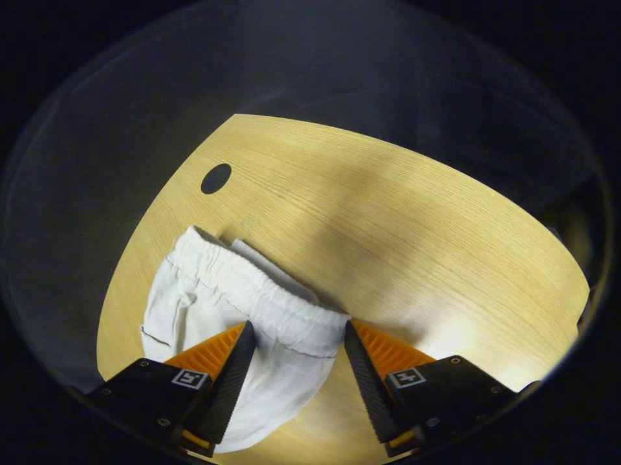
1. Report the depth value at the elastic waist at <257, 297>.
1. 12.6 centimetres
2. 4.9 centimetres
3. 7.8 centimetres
1
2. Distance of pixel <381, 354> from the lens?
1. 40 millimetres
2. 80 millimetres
2
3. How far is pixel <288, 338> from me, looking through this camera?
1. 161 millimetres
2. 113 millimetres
2
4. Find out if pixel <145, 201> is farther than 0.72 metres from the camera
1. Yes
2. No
2
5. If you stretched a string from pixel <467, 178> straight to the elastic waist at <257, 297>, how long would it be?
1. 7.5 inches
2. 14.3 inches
1
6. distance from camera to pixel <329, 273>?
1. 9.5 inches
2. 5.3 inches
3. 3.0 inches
2
